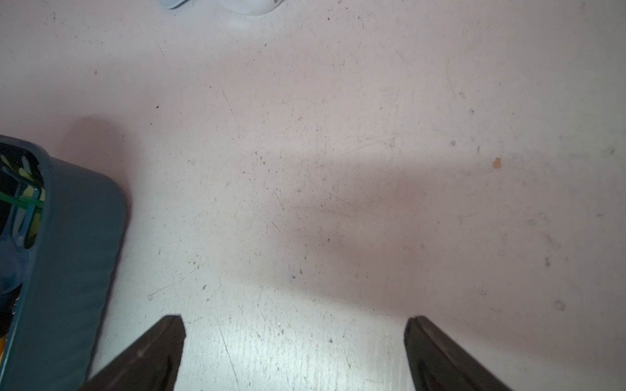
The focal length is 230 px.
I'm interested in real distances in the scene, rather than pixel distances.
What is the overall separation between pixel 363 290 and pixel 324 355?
48 millimetres

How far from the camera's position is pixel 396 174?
6.29 inches

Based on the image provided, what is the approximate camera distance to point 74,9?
27.7cm

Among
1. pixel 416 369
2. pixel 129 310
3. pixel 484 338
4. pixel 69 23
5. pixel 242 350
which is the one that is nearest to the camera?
pixel 416 369

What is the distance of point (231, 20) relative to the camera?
21.5cm

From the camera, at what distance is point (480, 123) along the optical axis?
6.10 inches

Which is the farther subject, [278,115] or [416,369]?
[278,115]

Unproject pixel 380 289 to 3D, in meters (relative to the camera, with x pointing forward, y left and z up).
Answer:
(0.150, -0.043, -0.056)

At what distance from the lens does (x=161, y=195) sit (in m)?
0.199

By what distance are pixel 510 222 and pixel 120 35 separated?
1.295ft

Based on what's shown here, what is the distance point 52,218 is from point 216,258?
4.92 inches

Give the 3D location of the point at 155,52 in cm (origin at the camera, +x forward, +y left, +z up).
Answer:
(23.1, 16.4, 13.9)

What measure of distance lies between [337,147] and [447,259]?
0.321 feet

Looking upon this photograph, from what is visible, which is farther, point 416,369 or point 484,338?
point 484,338

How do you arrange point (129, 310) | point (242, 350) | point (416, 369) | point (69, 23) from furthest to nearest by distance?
point (69, 23), point (129, 310), point (242, 350), point (416, 369)

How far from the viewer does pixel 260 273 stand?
16.8 centimetres

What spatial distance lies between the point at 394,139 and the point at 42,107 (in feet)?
1.321

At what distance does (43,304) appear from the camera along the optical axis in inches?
6.38

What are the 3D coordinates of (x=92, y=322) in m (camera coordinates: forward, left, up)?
(0.188, 0.194, -0.104)

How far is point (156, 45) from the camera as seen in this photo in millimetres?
232

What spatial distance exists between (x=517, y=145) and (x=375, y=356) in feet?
0.485

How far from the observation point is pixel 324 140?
175 mm

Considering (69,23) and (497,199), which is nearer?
(497,199)
